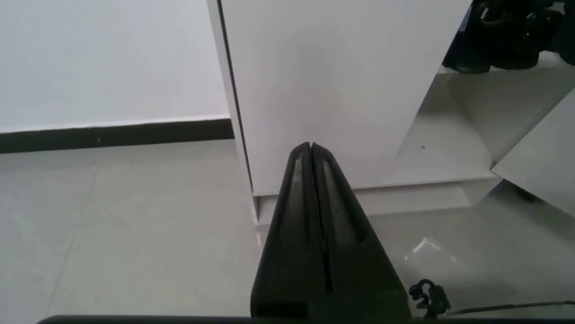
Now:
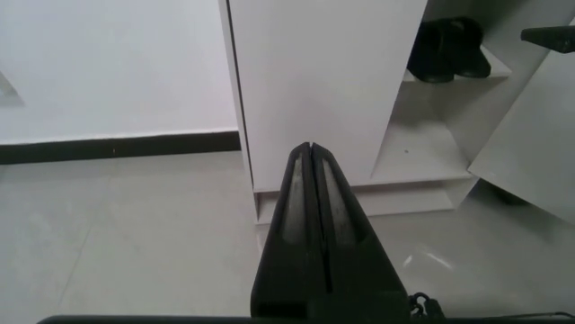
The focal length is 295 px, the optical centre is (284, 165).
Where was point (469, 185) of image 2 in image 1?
[490, 185]
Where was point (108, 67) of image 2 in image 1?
[82, 48]
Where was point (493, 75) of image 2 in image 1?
[539, 65]
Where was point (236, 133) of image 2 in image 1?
[230, 123]
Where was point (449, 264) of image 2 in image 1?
[463, 269]
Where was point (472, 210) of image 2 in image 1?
[490, 207]
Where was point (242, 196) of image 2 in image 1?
[239, 192]
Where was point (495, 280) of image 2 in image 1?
[512, 288]
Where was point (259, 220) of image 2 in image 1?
[258, 221]
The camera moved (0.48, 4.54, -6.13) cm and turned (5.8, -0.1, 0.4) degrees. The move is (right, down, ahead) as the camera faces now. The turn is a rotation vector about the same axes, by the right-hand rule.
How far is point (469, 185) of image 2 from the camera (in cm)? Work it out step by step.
In image 1: (490, 185)
Lens distortion: small
With the camera's turn undone = (490, 185) rotated by (-5.8, 0.1, -0.4) degrees = (493, 214)
Disparity in y = 214 − 185 = 29 px
Pixels from centre = 214 − 165 = 49 px
Depth = (focal length × move down − pixels from centre × move ahead) / disparity = (295 × 4.54 − 49 × (-6.13)) / 29 = (1339.3 − (-300.37)) / 29 = 1639.67 / 29 = 56.5 cm
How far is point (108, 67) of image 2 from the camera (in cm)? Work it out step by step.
In image 1: (82, 48)
Lens distortion: small
With the camera's turn undone = (82, 48) rotated by (-5.8, 0.1, -0.4) degrees = (89, 83)
Disparity in x = 89 − 108 = -19 px
Pixels from centre = 89 − 284 = -195 px
Depth = (focal length × move right − pixels from centre × move ahead) / disparity = (295 × 0.48 − (-195) × (-6.13)) / (-19) = (141.6 − 1195.35) / (-19) = -1053.75 / (-19) = 55.5 cm
